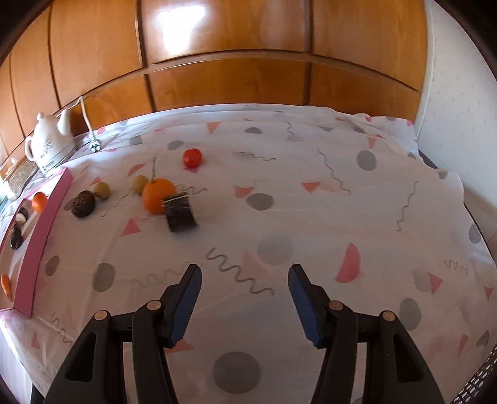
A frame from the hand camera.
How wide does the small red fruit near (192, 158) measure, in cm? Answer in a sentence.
To grasp the small red fruit near (192, 158), the gripper must open about 2.8cm.

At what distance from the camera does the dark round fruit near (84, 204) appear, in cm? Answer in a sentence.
The z-distance from the camera to the dark round fruit near (84, 204) is 18.8cm.

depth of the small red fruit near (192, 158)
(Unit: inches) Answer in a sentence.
Seen from the camera, the small red fruit near (192, 158) lies at a depth of 9.9in.

